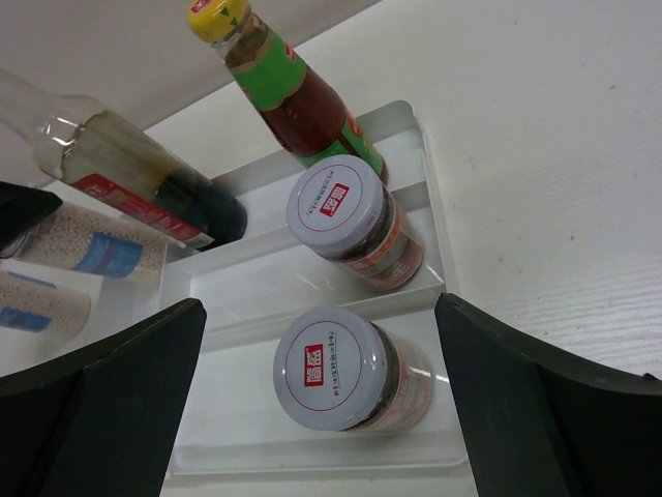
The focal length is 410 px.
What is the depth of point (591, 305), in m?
0.24
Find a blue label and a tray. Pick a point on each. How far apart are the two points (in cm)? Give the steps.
Blue label: pixel (111, 256), depth ≈ 38.5 cm
Tray: pixel (256, 284), depth ≈ 37.4 cm
Offset in the image plane ≈ 14.3 cm
Depth offset = 38.5 - 37.4 = 1.1 cm
Straight-line distance = √(offset in the image plane² + depth offset²) = √(14.3² + 1.1²) = 14.3 cm
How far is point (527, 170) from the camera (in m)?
0.29
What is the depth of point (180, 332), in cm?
12.6
